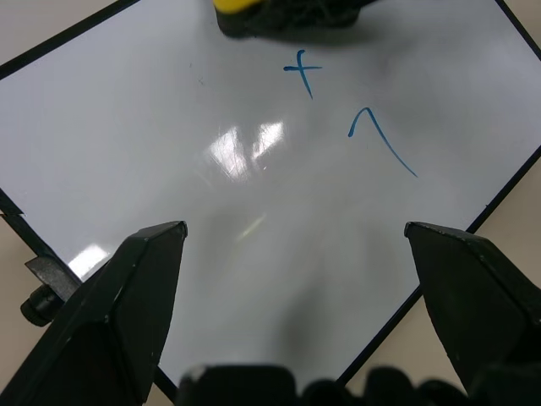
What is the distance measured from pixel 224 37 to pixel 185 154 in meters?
0.062

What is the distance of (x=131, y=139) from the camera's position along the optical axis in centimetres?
14.6

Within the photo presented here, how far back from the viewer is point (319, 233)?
16.1cm

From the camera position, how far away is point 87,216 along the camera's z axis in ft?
0.439

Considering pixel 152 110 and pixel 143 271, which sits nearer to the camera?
pixel 143 271

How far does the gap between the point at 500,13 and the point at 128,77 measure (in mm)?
231

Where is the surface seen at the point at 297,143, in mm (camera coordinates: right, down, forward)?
(14, -31, 168)

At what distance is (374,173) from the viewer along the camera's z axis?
6.93 inches

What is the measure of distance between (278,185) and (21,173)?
10.6cm

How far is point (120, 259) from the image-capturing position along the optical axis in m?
0.070

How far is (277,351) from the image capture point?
5.79 inches

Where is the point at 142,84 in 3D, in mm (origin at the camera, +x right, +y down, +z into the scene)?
(-58, -55, 150)

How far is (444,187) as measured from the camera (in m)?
0.185

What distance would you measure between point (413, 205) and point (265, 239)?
0.084m

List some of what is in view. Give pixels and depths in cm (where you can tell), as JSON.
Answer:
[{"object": "eraser", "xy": [241, 8]}, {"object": "small cross", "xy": [301, 71], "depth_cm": 17.2}]

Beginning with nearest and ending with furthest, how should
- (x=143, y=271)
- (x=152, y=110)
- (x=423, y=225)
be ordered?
(x=143, y=271) → (x=423, y=225) → (x=152, y=110)

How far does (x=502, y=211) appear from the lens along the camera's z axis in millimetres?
187

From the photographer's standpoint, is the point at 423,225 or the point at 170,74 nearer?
the point at 423,225
